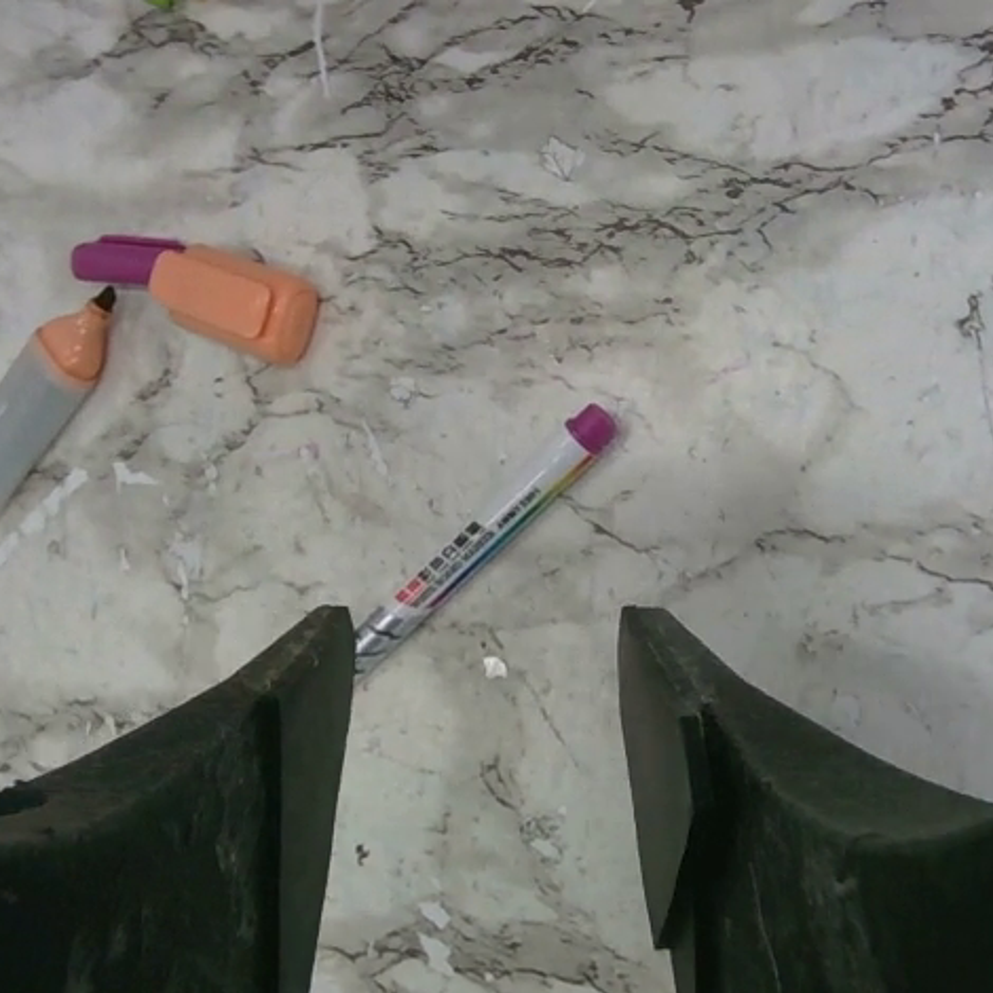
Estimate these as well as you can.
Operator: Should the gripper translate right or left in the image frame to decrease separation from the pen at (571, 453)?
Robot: right
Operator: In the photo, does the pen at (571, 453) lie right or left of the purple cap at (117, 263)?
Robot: right
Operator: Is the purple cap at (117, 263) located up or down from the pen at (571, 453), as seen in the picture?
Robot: up
